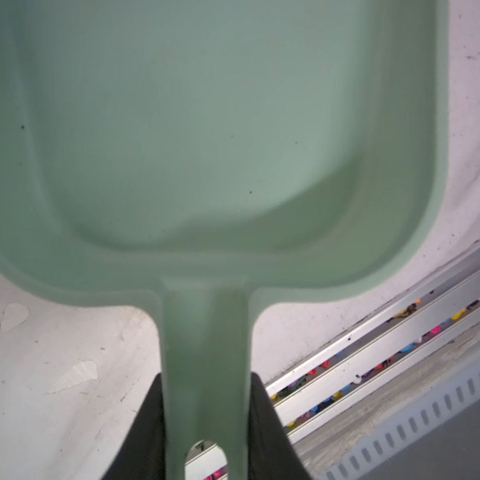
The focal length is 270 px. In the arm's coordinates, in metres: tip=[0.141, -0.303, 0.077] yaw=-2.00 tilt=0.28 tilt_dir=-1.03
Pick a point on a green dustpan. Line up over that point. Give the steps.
Green dustpan: pixel (197, 167)
Where the gripper would land: (206, 392)
Error right in the picture: about 0.000 m
Error up in the picture: about 0.072 m
Picture right, in the arm's axes = (cos(yaw), sin(yaw)) = (cos(-2.00), sin(-2.00)) = (-0.416, -0.909)
Picture up, in the arm's axes = (-sin(yaw), cos(yaw)) = (0.909, -0.416)
Move = error right * picture right + error up * picture up = 0.000 * (-0.416, -0.909) + 0.072 * (0.909, -0.416) = (0.065, -0.030) m
New position = tip + move = (0.141, -0.303) + (0.065, -0.030) = (0.206, -0.333) m
Distance to move = sqrt(0.065^2 + (-0.030)^2) = 0.072 m
Lined up before moving (within 0.02 m)? 0.072 >= 0.02, so no
